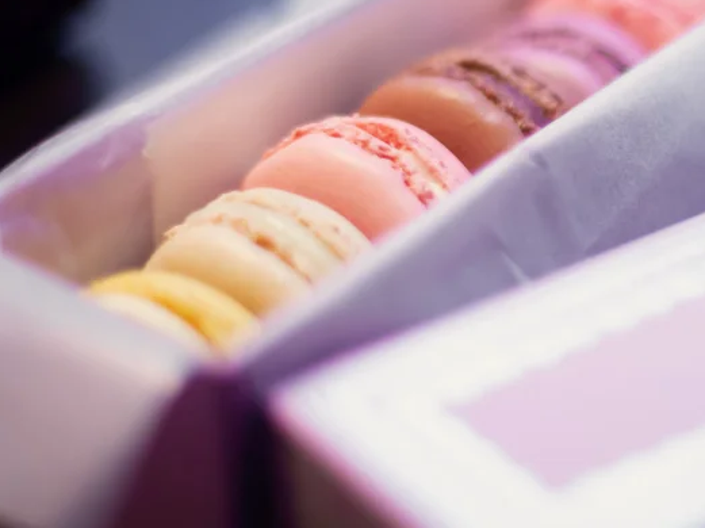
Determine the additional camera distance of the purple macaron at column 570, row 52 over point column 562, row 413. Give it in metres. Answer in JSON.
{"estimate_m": 0.110}

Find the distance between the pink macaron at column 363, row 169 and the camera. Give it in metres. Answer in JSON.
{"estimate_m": 0.354}

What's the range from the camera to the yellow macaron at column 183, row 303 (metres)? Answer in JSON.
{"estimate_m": 0.326}

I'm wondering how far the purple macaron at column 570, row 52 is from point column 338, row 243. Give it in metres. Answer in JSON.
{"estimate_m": 0.093}

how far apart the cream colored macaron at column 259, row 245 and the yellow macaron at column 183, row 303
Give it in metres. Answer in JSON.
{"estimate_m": 0.020}

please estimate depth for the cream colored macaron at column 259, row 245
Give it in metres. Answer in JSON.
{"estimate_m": 0.338}

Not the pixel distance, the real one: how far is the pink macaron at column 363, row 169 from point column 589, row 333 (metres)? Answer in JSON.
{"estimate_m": 0.063}

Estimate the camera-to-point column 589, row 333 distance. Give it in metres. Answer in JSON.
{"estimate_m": 0.314}

